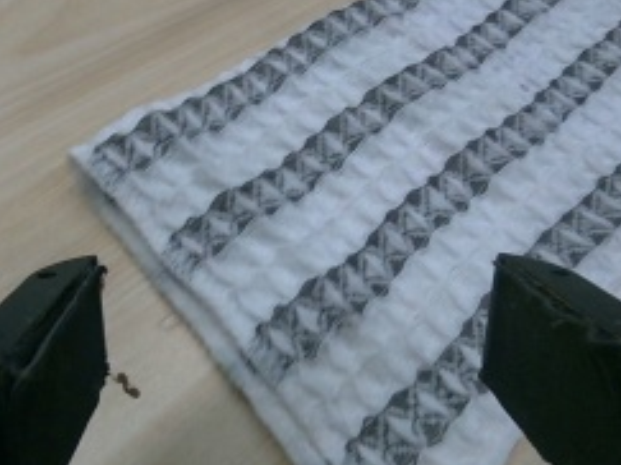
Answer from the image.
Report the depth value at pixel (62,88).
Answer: 18 centimetres
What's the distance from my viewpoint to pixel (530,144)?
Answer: 19 centimetres
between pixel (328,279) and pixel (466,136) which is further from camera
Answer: pixel (466,136)
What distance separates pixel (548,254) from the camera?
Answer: 17 centimetres
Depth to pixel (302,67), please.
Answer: 20 centimetres
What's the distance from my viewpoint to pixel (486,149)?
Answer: 19 centimetres
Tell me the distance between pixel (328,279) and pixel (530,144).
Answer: 9 centimetres
